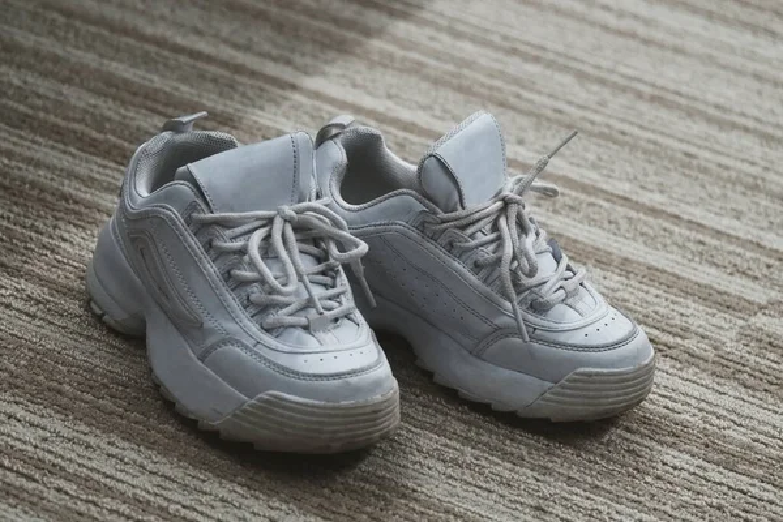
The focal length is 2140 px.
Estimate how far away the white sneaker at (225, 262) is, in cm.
130.2
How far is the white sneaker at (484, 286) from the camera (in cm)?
134.5
